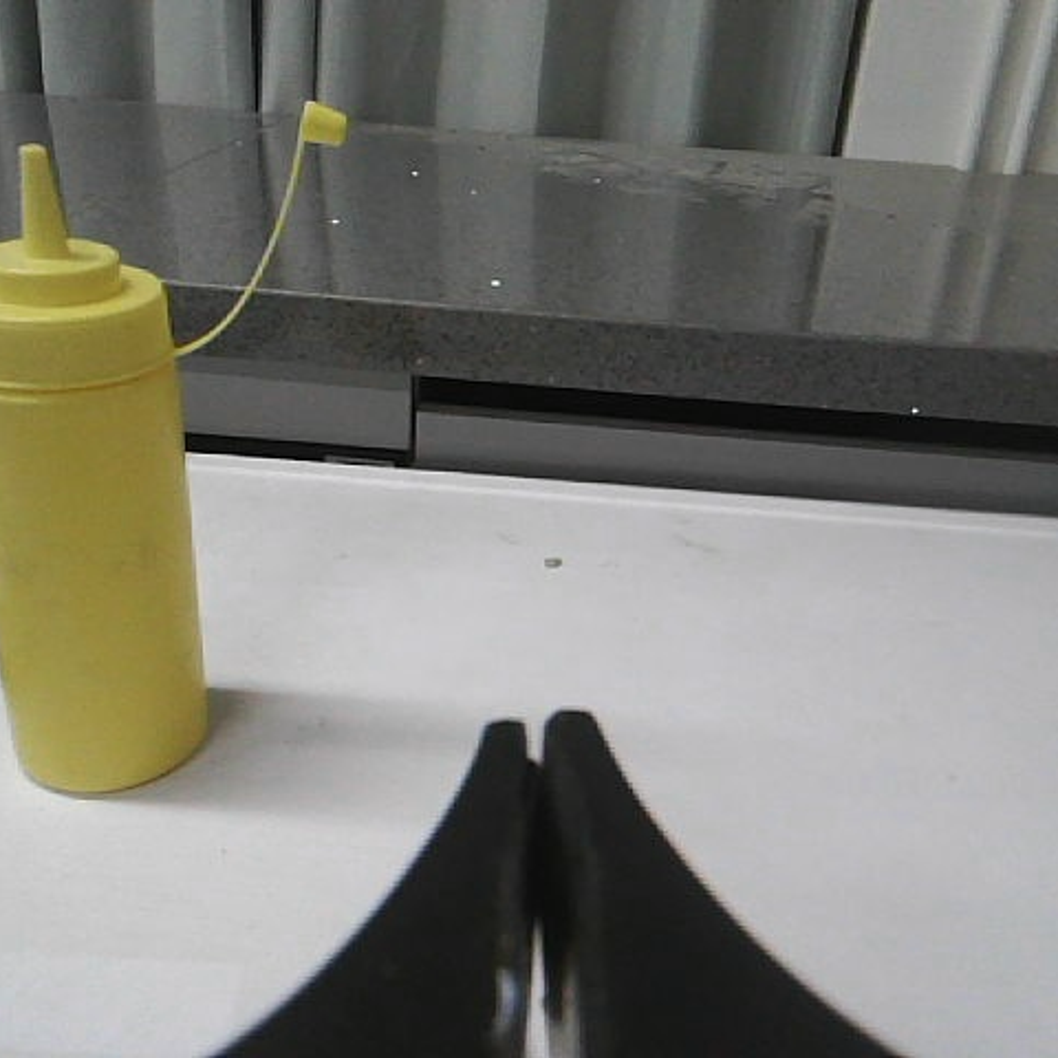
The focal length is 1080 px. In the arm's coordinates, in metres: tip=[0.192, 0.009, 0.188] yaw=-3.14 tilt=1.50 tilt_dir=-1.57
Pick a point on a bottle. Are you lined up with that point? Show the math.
Bottle: pixel (62, 391)
Where the gripper would land, going straight down: below the picture
Gap right in the picture ~ -0.131 m
Gap up in the picture ~ 0.188 m
Picture right, in the arm's axes = (cos(yaw), sin(yaw)) = (cos(-3.14), sin(-3.14)) = (-1.000, -0.002)
Picture up, in the arm's axes = (-sin(yaw), cos(yaw)) = (0.002, -1.000)
Move = gap right * picture right + gap up * picture up = -0.131 * (-1.000, -0.002) + 0.188 * (0.002, -1.000) = (0.131, -0.188) m
Target = tip + move = (0.192, 0.009) + (0.131, -0.188) = (0.323, -0.179) m
Distance to move = sqrt(0.131**2 + (-0.188)**2) = 0.229 m
Lined up (within 0.02 m)? 0.229 >= 0.02, so no
